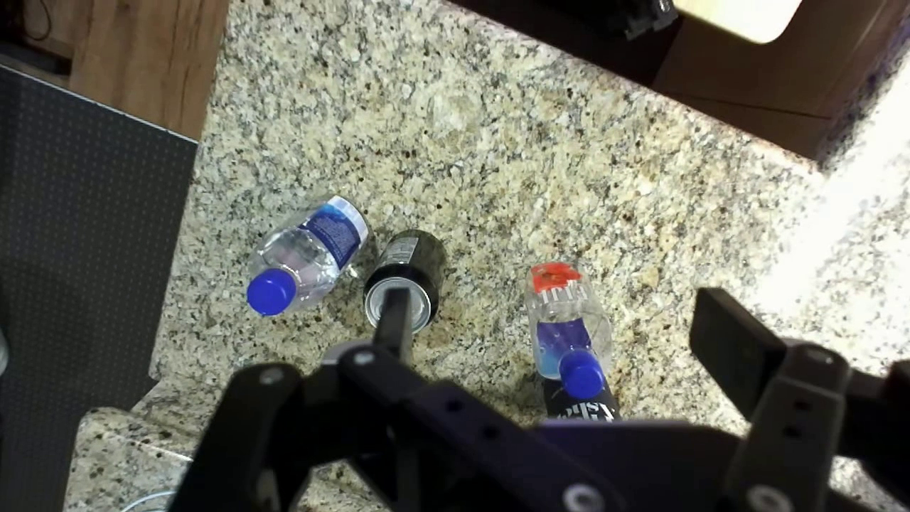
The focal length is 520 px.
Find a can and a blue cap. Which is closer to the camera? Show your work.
Can: at (412, 260), depth: about 44.4 cm
Blue cap: at (270, 290), depth: about 36.2 cm
Depths: 36.2 < 44.4
Closer to the camera: blue cap
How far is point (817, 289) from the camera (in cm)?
53.0
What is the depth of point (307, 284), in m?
0.39
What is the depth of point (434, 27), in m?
0.47
